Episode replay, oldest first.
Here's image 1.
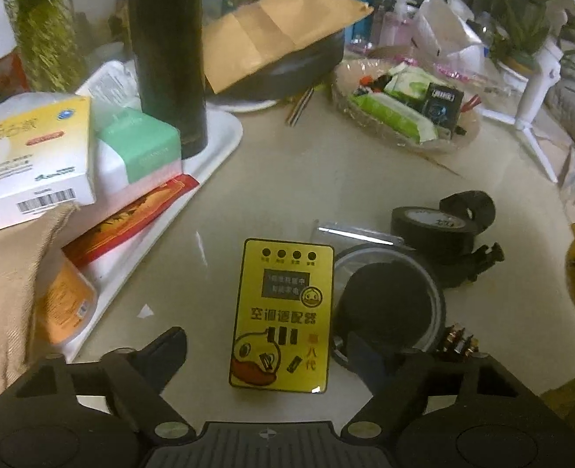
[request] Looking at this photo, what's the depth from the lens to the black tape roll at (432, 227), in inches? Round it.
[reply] Approximately 9 inches
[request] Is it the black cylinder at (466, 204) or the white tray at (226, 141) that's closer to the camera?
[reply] The black cylinder
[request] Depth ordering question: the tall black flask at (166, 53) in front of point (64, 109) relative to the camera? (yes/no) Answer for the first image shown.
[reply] No
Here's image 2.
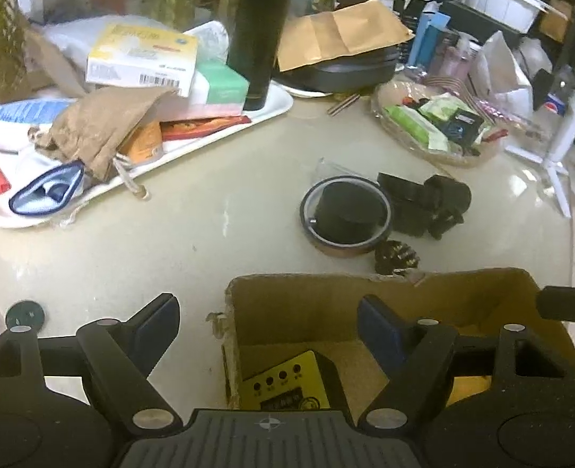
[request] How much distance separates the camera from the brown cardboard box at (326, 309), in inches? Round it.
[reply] Approximately 10 inches
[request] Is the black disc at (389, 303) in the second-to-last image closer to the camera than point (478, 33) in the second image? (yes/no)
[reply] Yes
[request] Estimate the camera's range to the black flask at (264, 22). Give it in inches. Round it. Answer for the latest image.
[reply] Approximately 17 inches
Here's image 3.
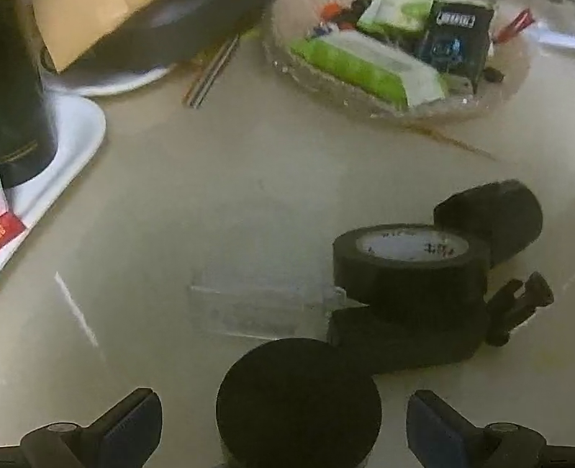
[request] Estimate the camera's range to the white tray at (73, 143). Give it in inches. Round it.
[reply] Approximately 13 inches
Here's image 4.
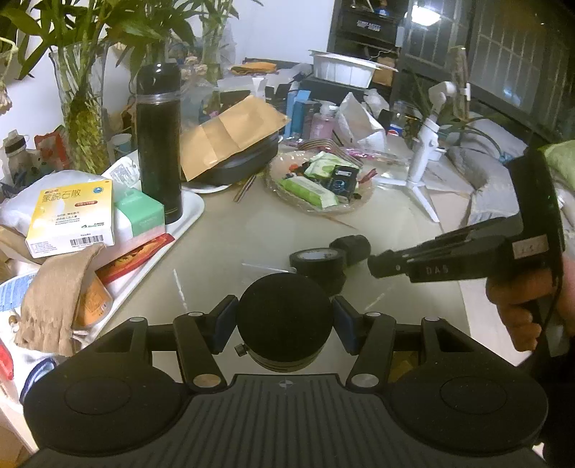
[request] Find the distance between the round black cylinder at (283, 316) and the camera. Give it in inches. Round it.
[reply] Approximately 5 inches
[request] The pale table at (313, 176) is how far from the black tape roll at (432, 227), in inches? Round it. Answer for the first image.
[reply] Approximately 5 inches
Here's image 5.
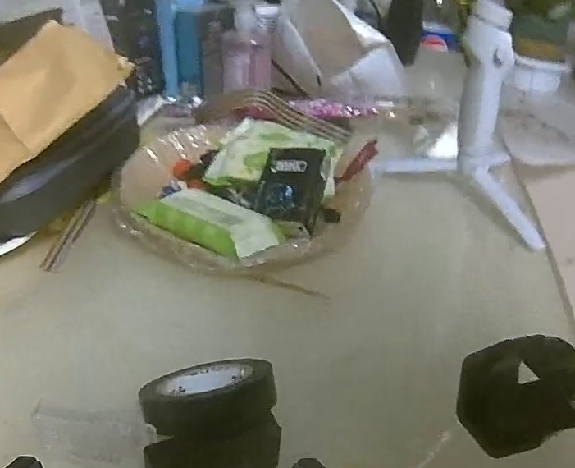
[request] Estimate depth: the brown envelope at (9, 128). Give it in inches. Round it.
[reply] Approximately 17 inches
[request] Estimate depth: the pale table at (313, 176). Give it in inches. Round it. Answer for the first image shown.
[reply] Approximately 12 inches
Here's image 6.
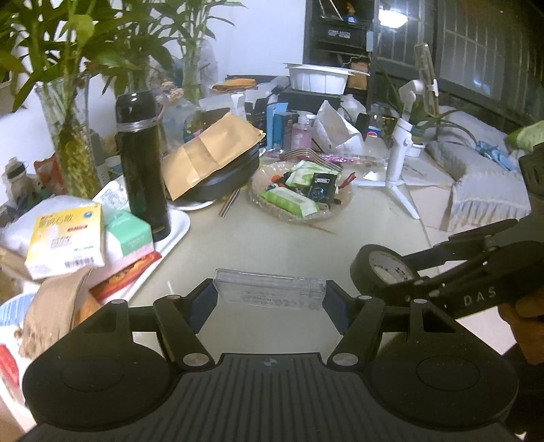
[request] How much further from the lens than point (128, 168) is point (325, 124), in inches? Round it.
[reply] Approximately 15 inches
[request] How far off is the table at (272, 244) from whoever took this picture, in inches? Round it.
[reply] Approximately 16 inches
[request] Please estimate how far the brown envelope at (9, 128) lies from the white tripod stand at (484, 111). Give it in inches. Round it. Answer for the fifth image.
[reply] Approximately 17 inches
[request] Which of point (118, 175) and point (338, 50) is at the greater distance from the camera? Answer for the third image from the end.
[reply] Point (338, 50)
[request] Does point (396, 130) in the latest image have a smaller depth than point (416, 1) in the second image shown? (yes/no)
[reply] Yes
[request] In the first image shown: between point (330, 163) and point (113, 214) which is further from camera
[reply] Point (330, 163)
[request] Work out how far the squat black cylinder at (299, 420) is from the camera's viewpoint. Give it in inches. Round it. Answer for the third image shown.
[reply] Approximately 7 inches
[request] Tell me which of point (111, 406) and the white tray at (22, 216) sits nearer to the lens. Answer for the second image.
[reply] Point (111, 406)
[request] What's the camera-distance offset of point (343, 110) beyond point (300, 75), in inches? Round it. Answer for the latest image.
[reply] Approximately 8 inches
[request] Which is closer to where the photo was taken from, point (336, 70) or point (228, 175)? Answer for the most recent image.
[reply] Point (228, 175)
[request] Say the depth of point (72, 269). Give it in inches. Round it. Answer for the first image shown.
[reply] Approximately 7 inches
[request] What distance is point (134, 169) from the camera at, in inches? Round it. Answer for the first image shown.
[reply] Approximately 9 inches
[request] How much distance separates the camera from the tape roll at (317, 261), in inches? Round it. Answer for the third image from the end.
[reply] Approximately 13 inches
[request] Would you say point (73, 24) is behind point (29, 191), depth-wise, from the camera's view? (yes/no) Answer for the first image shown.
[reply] Yes
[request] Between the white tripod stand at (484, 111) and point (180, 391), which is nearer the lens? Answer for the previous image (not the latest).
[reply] Point (180, 391)
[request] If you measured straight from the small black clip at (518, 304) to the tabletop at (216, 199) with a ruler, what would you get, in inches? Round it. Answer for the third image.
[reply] Approximately 7 inches
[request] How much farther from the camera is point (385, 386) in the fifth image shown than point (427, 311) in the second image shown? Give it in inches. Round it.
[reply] 4 inches
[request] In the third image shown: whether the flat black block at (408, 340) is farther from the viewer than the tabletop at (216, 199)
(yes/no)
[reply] No
